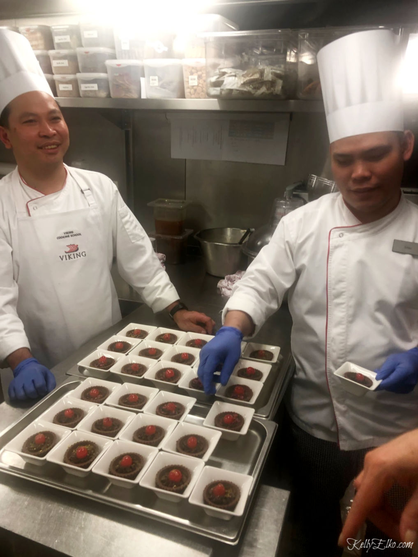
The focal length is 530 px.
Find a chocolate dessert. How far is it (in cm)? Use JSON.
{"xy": [222, 494], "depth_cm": 85.2}
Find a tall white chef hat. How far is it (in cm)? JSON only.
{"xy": [361, 84], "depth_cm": 107.3}
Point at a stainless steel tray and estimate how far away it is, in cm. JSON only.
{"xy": [262, 400], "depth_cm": 110.3}
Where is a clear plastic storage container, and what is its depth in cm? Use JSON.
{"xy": [251, 64], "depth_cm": 139.1}
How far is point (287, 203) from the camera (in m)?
1.570
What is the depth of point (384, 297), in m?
1.090
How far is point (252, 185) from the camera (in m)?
1.845
